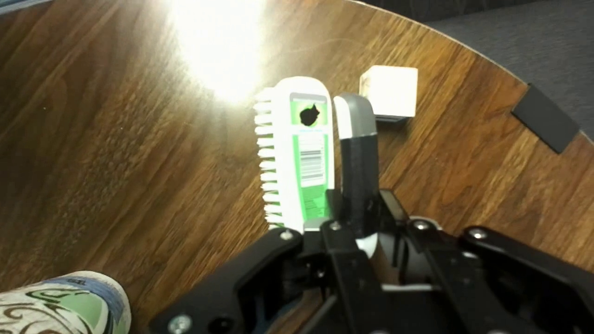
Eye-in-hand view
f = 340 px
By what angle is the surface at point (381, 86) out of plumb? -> 84°
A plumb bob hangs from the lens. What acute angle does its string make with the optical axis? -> 5°
